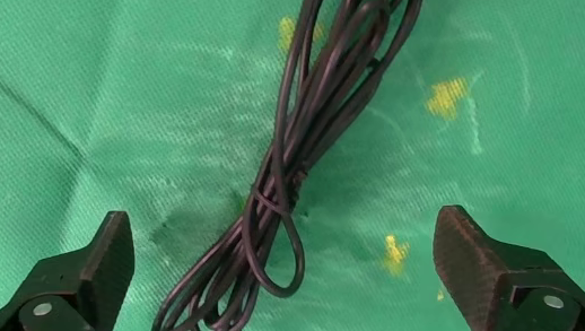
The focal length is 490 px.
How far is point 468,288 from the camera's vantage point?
132mm

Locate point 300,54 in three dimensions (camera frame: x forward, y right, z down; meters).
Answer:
(0.160, 0.002, -0.035)

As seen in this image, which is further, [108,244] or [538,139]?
[538,139]

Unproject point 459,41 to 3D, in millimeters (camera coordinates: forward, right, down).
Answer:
(176, 56, -42)

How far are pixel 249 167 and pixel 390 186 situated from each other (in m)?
0.052

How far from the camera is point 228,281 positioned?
170 mm

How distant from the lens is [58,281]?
4.18 inches

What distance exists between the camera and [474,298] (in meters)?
0.128

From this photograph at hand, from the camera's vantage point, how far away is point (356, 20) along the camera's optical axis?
6.10 inches

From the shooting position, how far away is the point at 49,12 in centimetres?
15.7

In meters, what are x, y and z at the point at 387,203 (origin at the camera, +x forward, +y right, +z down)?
(0.183, 0.034, 0.014)

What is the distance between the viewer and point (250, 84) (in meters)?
0.169

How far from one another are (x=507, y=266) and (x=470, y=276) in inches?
0.57

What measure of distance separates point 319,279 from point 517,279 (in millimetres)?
85

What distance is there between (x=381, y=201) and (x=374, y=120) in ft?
0.098

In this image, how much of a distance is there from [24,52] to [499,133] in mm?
167

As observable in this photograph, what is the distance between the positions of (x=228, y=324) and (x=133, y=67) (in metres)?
0.095

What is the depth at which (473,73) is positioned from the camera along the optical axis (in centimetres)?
17.9

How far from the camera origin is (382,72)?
167mm

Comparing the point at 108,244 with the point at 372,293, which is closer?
the point at 108,244
